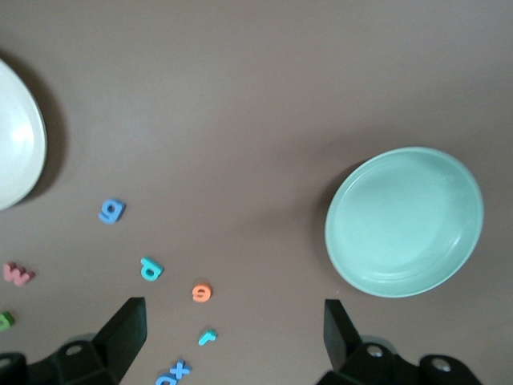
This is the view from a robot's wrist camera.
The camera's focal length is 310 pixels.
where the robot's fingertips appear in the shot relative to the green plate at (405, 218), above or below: below
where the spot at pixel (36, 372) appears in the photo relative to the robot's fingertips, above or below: below
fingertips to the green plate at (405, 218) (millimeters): 319
